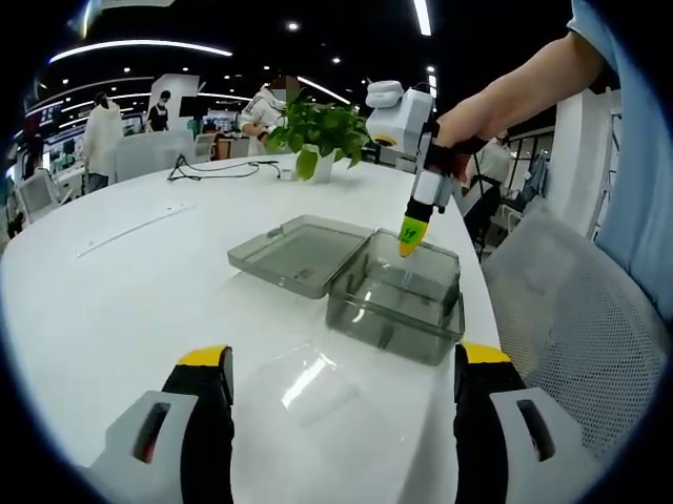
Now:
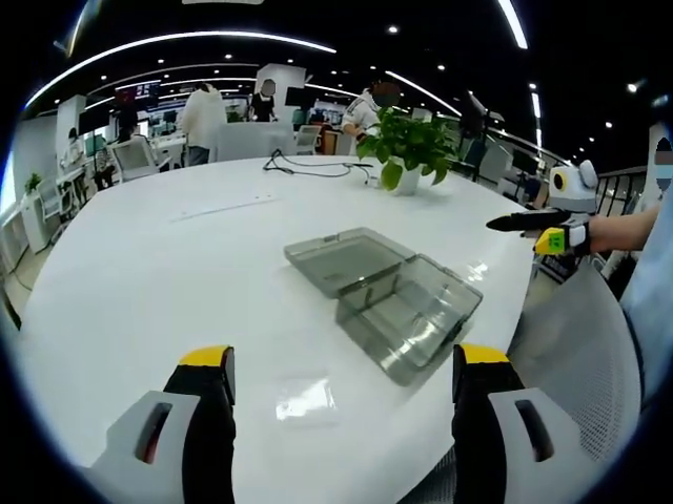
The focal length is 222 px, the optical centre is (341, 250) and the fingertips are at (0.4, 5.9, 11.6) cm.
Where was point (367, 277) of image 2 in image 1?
[344, 263]
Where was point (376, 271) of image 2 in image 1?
[349, 255]
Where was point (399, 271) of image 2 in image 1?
[366, 251]
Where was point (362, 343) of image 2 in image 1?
[373, 336]
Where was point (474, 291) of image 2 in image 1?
[447, 253]
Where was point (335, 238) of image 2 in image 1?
[279, 232]
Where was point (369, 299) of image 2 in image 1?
[351, 287]
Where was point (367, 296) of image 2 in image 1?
[349, 284]
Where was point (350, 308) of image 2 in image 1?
[341, 298]
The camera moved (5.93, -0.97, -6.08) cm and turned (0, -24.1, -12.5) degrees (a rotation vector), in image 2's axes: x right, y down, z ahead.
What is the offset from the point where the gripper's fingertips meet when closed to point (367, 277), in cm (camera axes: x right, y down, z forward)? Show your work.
Match in image 1: (344, 263)
Lens distortion: small
Corrected for the turn = (344, 263) rotated by (0, 24.1, 12.5) degrees = (440, 276)
Disparity in x = 440 - 367 = 73 px
Pixels from centre = 440 - 341 = 99 px
Depth = (focal length * move right - pixels from centre * move ahead) / disparity = (222 * 5.93 - 99 * (-6.08)) / 73 = (1316.46 - (-601.92)) / 73 = 1918.38 / 73 = 26.3 cm
Right of the camera = (x - centre x) * depth / focal length = (367 - 341) * 26.3 / 222 = 3.1 cm
Down from the camera = (y - centre y) * depth / focal length = (277 - 250) * 26.3 / 222 = 3.2 cm
Offset = (right, down, depth) - fingertips = (3.1, 3.2, 26.3) - (0.4, 5.9, 11.6) = (2.7, -2.7, 14.7) cm
Is that point where the fingertips would close? no
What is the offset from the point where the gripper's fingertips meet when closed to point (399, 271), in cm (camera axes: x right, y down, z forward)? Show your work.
Match in image 1: (366, 251)
Lens distortion: small
Corrected for the turn = (366, 251) rotated by (0, 24.1, 12.5) degrees = (470, 269)
Disparity in x = 470 - 399 = 71 px
Pixels from centre = 470 - 341 = 129 px
Depth = (focal length * move right - pixels from centre * move ahead) / disparity = (222 * 5.93 - 129 * (-6.08)) / 71 = (1316.46 - (-784.32)) / 71 = 2100.78 / 71 = 29.6 cm
Right of the camera = (x - centre x) * depth / focal length = (399 - 341) * 29.6 / 222 = 7.7 cm
Down from the camera = (y - centre y) * depth / focal length = (271 - 250) * 29.6 / 222 = 2.8 cm
Offset = (right, down, depth) - fingertips = (7.7, 2.8, 29.6) - (0.4, 5.9, 11.6) = (7.3, -3.1, 18.0) cm
Is that point where the fingertips would close? no
